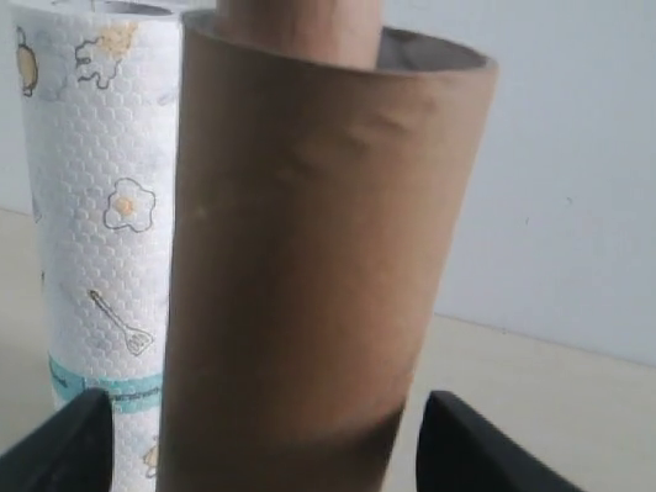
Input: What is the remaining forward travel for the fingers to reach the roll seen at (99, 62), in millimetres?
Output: 139 millimetres
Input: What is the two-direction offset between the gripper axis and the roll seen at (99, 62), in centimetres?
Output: left by 6.3 centimetres; up by 6.5 centimetres
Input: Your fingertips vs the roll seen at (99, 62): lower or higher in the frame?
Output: lower
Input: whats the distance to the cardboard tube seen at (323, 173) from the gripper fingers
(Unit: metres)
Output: 0.060 metres
